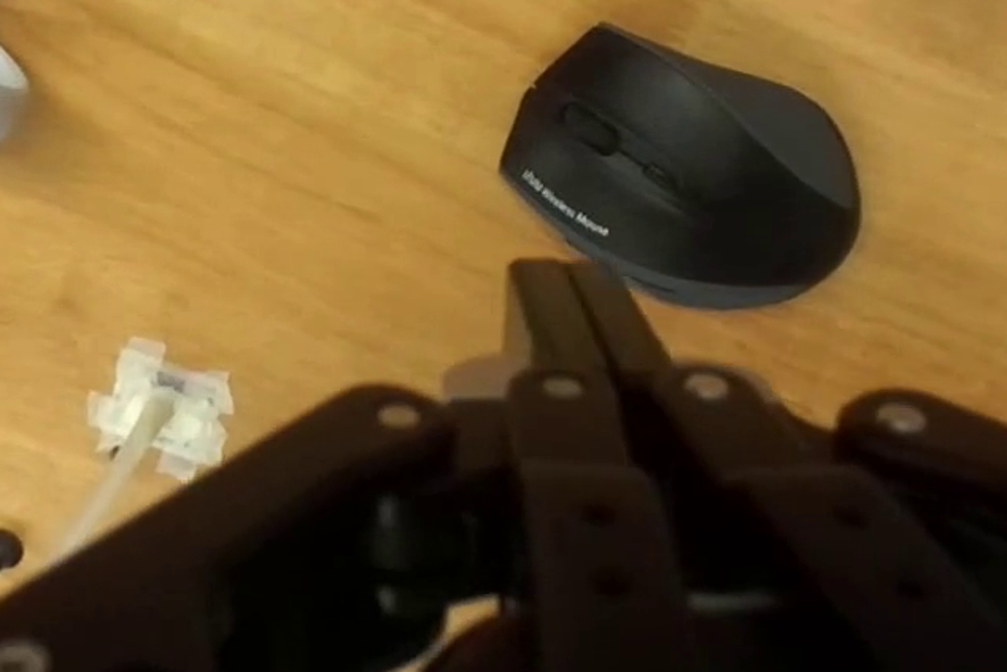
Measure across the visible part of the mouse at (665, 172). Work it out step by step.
Physical span: about 10.2 cm
Endpoints: (514, 120), (857, 239)
Span in pixels = sqrt((857 - 514)^2 + (239 - 120)^2) = 363 px
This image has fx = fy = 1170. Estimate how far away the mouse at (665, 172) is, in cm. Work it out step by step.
Depth = focal length * physical span / span in pixels = 1170 * 10.2 / 363 = 32.9 cm
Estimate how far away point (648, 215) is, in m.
0.321
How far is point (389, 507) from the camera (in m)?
0.113
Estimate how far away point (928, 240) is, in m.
0.349
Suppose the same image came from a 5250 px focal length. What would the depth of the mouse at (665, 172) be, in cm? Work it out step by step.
Depth = focal length * physical span / span in pixels = 5250 * 10.2 / 363 = 147.5 cm
